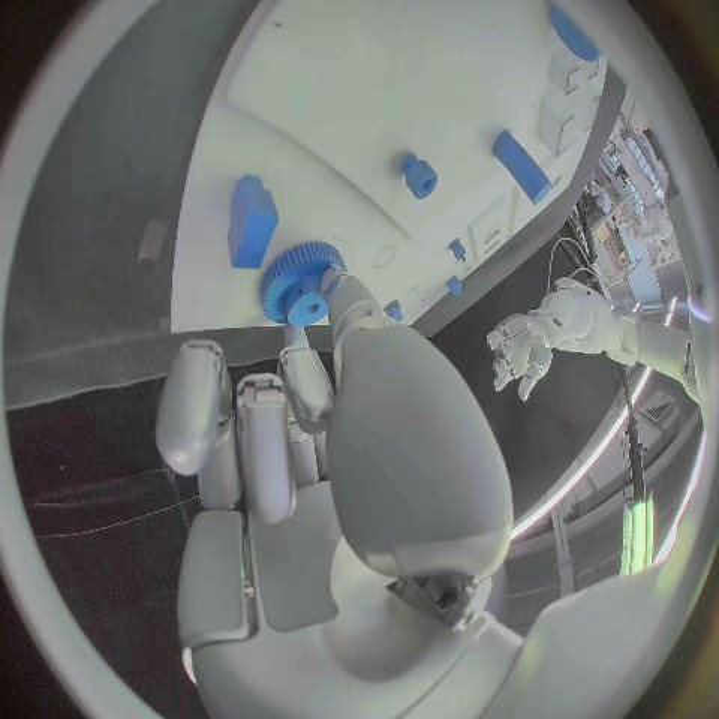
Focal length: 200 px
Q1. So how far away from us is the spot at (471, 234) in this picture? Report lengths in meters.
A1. 0.20 meters from the camera.

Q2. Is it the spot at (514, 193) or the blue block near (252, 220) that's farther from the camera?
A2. I think the spot at (514, 193).

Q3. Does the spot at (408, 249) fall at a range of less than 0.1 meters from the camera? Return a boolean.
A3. false

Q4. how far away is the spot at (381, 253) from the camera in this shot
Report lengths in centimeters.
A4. Its depth is about 16 centimeters.

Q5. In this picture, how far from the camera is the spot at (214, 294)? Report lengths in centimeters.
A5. It's 10 centimeters away.

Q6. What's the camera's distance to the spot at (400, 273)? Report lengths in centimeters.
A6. Estimated at 20 centimeters.

